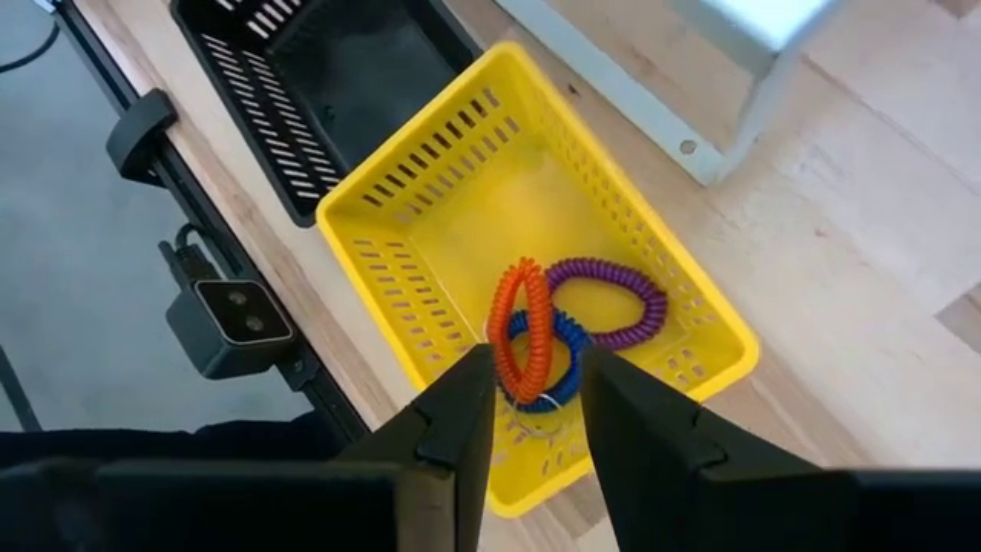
Robot, how far are your fingertips from the orange coil at (521, 328)? Report lengths in centimetres. Leave out the unit.
Answer:
12.4
Is the purple coil at (613, 299) positioned less than 8 cm from the arm's fingertips?
Answer:
No
Along the approach direction, how far is the yellow basket at (475, 207) past the fingertips? Report lengths in centimetres. Leave out the unit.
Answer:
15.8
Left of the end effector or right of it, where's the blue coil at (555, 361)?
Answer:
right
How far is the blue coil at (555, 361) in front of your fingers, counting only the gripper's forward direction? Report lengths in centimetres. Leave out the unit.
Answer:
11.0
how far is the yellow basket at (475, 207) off the gripper centerline, left or right? Report lengths in centimetres.
Answer:
1.8 to the left
